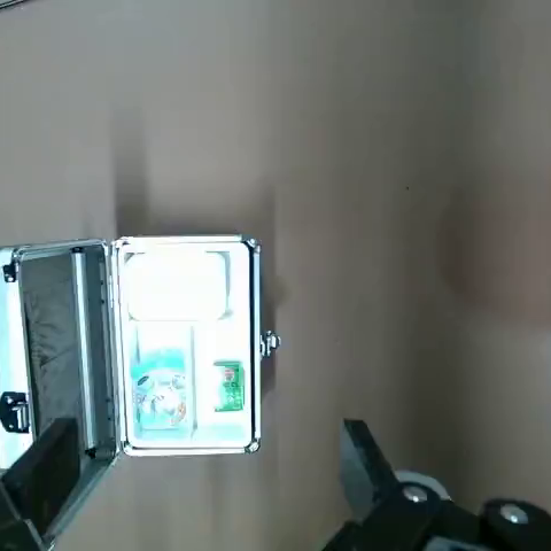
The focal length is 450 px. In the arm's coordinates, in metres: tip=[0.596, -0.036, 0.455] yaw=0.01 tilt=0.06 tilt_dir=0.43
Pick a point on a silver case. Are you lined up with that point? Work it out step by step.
Silver case: at (153, 344)
Where the gripper would land: (217, 293)
Offset right in the picture ≈ -0.078 m
Offset up in the picture ≈ -0.062 m
Picture right, in the arm's axes = (cos(yaw), sin(yaw)) = (cos(0.01), sin(0.01)) = (1.000, 0.010)
Picture up, in the arm's axes = (-sin(yaw), cos(yaw)) = (-0.010, 1.000)
Move = offset right × picture right + offset up × picture up = -0.078 × (1.000, 0.010) + (-0.062) × (-0.010, 1.000) = (-0.077, -0.063) m
New position = tip + move = (0.596, -0.036) + (-0.077, -0.063) = (0.519, -0.099) m
Distance to move = √((-0.077)² + (-0.063)²) = 0.099 m
Lined up (within 0.02 m)? 0.099 ≥ 0.02, so no
